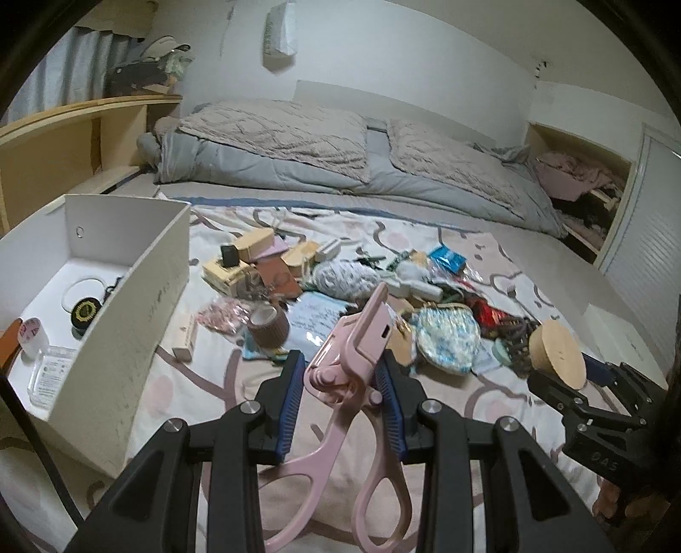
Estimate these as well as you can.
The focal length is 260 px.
Would the camera flash's light be weaker by the time it reached the pink eyelash curler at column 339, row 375 than at the brown tape roll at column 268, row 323? Return JSON.
=> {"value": "no"}
If the camera focused exactly on the pink eyelash curler, would the brown tape roll be blurred because it lies behind the focus or in front of the focus? Return JSON.
=> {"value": "behind the focus"}
